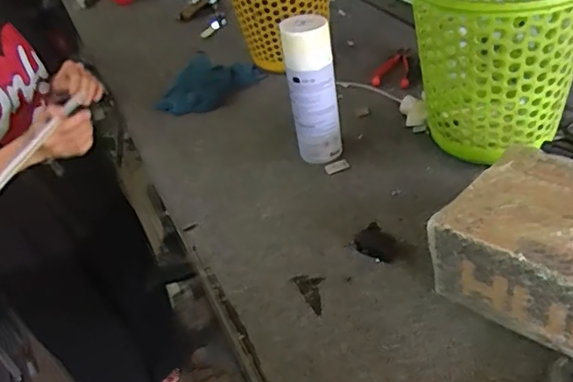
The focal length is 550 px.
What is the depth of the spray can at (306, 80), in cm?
76.3
